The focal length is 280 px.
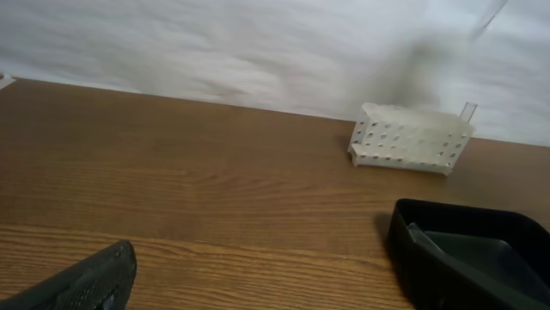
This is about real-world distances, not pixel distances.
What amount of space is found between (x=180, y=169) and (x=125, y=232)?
12.8 centimetres

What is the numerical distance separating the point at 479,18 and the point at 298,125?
40.1 cm

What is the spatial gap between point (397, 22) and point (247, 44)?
298 millimetres

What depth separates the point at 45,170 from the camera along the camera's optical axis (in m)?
0.370

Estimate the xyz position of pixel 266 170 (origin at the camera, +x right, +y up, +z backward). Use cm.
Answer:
(-0.4, -2.4, -43.7)

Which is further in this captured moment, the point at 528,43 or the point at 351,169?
the point at 528,43

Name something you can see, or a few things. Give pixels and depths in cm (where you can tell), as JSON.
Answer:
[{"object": "rack", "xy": [404, 140], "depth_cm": 46.5}, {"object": "clear tube", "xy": [469, 109]}, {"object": "tray", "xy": [412, 250]}]

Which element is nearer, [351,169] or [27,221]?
[27,221]

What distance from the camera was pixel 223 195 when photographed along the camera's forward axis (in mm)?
375

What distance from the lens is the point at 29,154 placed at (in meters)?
0.394

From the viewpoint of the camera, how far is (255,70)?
591 mm

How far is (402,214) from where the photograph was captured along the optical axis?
1.135 feet

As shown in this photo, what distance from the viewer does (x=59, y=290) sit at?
6.7cm

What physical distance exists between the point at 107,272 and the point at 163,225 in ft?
0.822

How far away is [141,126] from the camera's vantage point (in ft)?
1.648

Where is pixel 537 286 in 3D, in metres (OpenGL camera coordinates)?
(0.301, -0.146, -0.311)

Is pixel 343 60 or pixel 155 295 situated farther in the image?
pixel 343 60

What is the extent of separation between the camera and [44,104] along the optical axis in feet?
1.718
